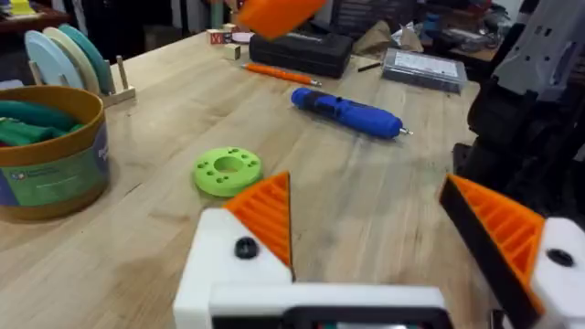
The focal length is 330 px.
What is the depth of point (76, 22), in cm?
238.4
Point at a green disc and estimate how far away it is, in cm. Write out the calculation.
Location: (227, 172)
Edges: (193, 177), (261, 167)
Apparent span = sqrt((261 - 193)**2 + (177 - 167)**2) = 69 px
Actual span ~ 8.5 cm
Depth = focal length * actual span / apparent span = 330 * 8.5 / 69 = 40.7 cm
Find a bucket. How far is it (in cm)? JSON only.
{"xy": [55, 155], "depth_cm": 31.1}
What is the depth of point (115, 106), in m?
0.566
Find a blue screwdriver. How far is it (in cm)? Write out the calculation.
Location: (347, 111)
Edges: (292, 96), (408, 132)
Apparent span = sqrt((408 - 292)**2 + (132 - 96)**2) = 121 px
Actual span ~ 21.7 cm
Depth = focal length * actual span / apparent span = 330 * 21.7 / 121 = 59.2 cm
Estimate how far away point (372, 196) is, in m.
0.442
